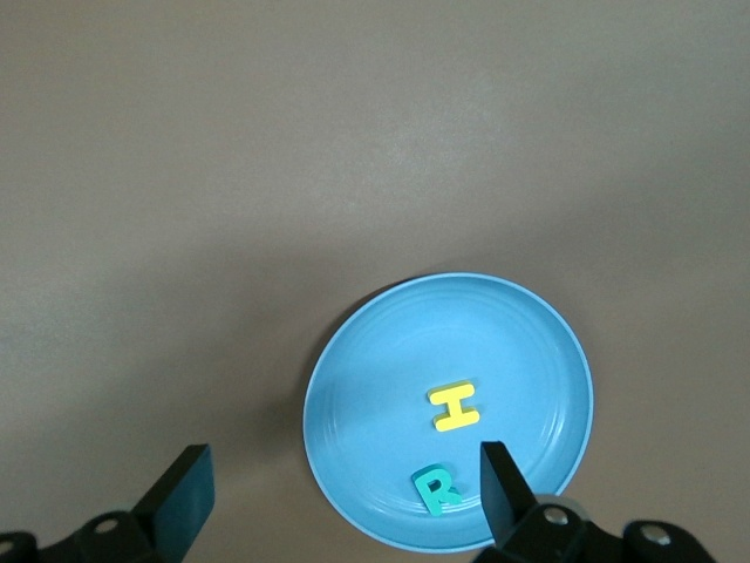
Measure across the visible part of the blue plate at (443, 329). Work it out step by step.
True span ≈ 19.7 cm
Edges: (327, 497), (565, 323)
Span in pixels = √((565 − 327)² + (497 − 323)²) = 295 px
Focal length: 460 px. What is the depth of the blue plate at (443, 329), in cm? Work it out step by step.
Depth = focal length × true span ÷ span in pixels = 460 × 19.7 ÷ 295 = 30.7 cm
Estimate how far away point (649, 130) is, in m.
0.31
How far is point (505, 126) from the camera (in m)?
0.30
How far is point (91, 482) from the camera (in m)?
0.31
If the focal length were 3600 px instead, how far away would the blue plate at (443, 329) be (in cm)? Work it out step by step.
Depth = focal length × true span ÷ span in pixels = 3600 × 19.7 ÷ 295 = 240.4 cm
